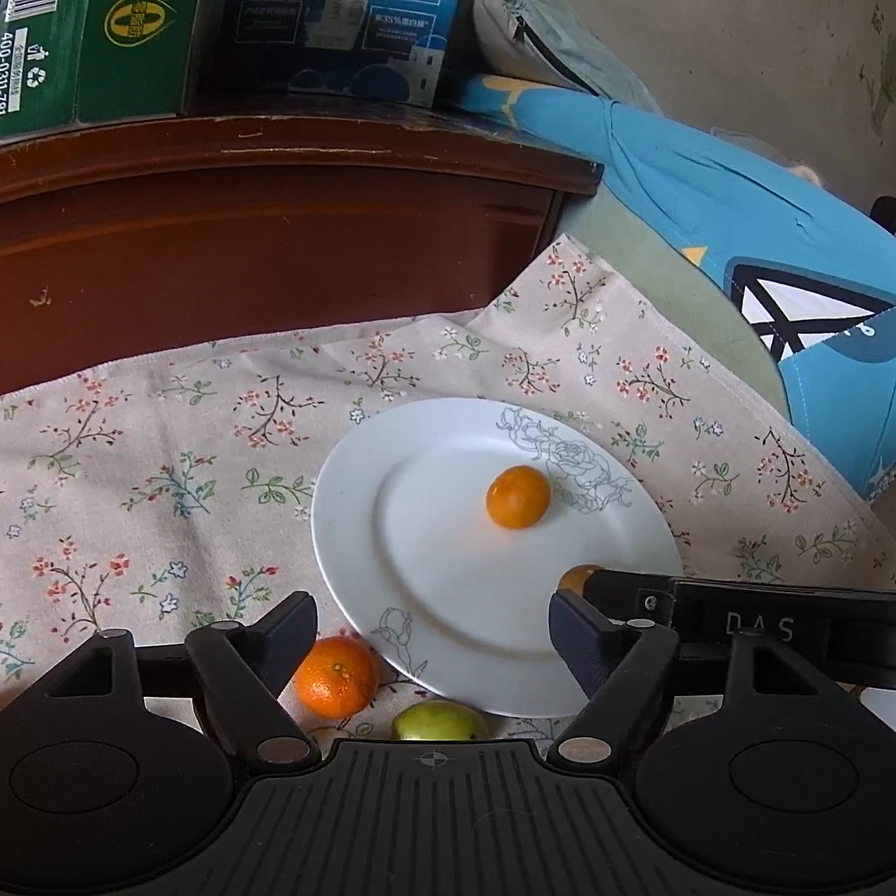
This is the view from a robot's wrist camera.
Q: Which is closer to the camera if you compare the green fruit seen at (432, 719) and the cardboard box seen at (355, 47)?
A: the green fruit
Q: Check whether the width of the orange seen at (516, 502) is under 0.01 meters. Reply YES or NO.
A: NO
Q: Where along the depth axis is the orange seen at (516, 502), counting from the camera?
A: 26.5 centimeters
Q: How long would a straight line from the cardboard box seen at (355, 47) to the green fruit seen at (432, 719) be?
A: 55.1 centimeters
